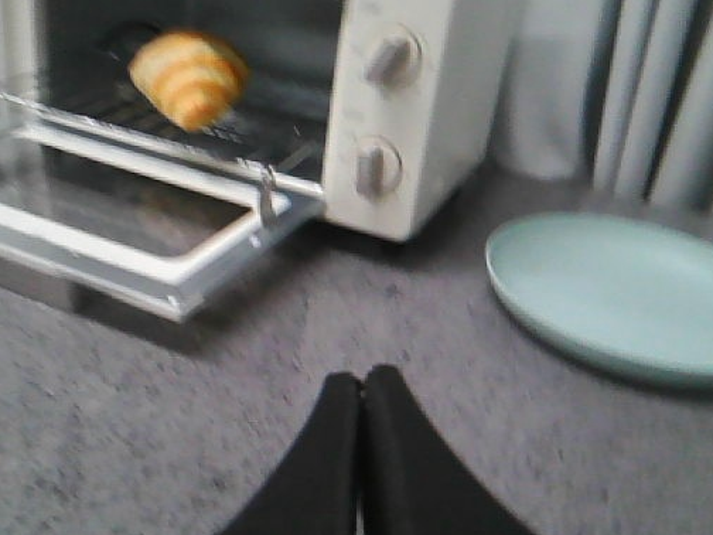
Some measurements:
* **farther target (the pale green plate located at [650, 299], pixel [402, 30]):** pale green plate located at [650, 299]
* **distance camera to pixel [419, 153] (millimetres):** 443
* **camera-to-pixel [19, 6] distance (millimetres):** 537
* **pixel [439, 484] distance from viewpoint (millimetres):** 79
* **the pale green plate located at [650, 299] distance from pixel [19, 6] (millimetres):** 520
